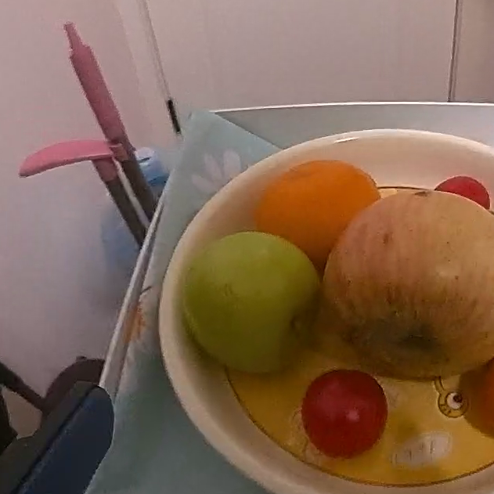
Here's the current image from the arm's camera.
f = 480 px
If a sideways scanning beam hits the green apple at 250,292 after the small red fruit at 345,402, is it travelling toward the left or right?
Left.
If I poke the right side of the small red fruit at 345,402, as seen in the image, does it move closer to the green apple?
Yes.
